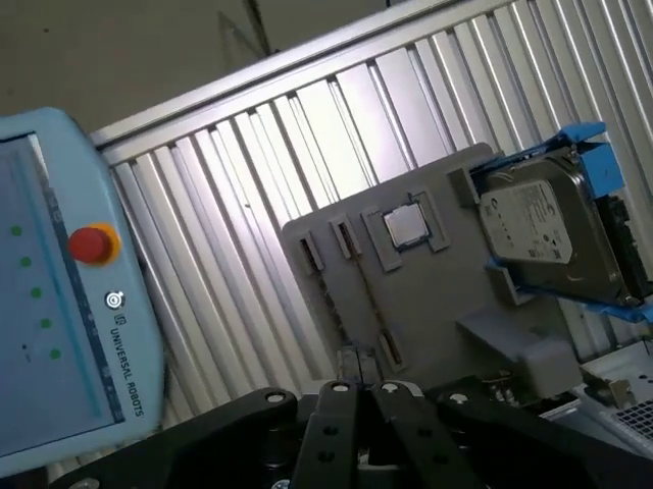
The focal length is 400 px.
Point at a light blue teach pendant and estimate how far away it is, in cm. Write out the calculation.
Pixel: (50, 285)
Edge pixels: (82, 131), (82, 452)
Size in pixels = 452 - 131 = 321 px
Actual size ≈ 27.8 cm
Depth = focal length · actual size / size in pixels = 400 · 27.8 / 321 = 34.6 cm
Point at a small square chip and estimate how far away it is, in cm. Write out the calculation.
Pixel: (405, 225)
Edge pixels: (399, 207), (413, 243)
Size in pixels = √((413 - 399)² + (243 - 207)²) = 39 px
Actual size ≈ 3.4 cm
Depth = focal length · actual size / size in pixels = 400 · 3.4 / 39 = 34.9 cm
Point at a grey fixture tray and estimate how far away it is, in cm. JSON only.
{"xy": [439, 295], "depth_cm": 37.3}
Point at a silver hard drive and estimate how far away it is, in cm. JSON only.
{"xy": [550, 229], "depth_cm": 26.8}
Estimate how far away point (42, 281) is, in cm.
34.3
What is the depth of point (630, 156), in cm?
37.8
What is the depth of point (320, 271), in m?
0.367
